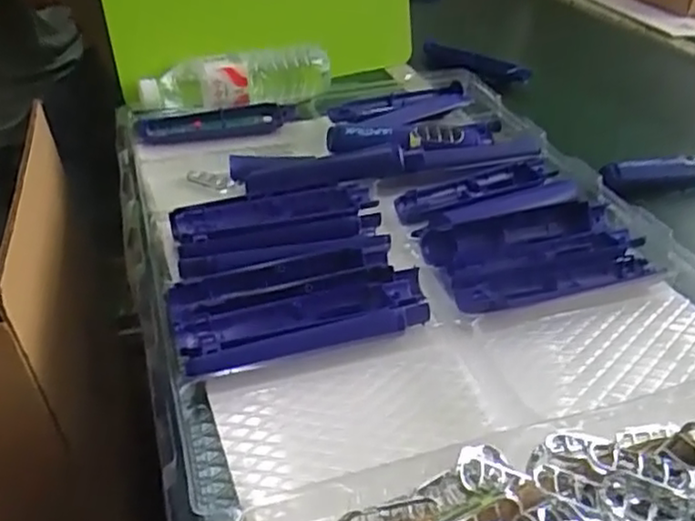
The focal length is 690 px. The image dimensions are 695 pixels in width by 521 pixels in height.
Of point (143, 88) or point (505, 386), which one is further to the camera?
point (143, 88)

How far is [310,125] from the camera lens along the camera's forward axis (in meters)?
0.81

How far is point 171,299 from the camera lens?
1.653 ft

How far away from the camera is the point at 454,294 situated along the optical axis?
0.52 m

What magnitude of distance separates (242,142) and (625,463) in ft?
1.72

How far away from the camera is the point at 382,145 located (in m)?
0.65

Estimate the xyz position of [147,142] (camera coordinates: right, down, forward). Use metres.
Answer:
(-0.219, -0.129, 0.755)

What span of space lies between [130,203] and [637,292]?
43.1cm

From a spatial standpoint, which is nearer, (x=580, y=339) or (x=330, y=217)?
(x=580, y=339)

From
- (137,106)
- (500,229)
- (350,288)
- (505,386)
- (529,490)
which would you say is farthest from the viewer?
(137,106)

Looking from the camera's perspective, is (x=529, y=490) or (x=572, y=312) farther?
(x=572, y=312)

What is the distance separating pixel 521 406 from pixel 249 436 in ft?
0.57

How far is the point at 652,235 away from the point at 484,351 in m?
0.21

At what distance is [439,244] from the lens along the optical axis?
0.55m

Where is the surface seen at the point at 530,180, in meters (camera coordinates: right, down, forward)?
(0.176, -0.077, 0.657)

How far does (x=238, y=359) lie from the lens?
0.44 m

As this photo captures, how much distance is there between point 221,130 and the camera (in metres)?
0.75

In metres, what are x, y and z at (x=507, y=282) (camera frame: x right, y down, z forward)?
(0.122, 0.017, 0.521)

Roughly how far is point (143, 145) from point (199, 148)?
0.205 ft

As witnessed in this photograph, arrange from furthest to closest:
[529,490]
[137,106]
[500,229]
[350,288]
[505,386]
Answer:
[137,106] > [500,229] > [350,288] > [505,386] > [529,490]

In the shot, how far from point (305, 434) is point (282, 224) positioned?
198mm

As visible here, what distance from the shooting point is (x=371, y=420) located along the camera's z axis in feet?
1.43

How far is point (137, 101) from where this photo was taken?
2.601 ft
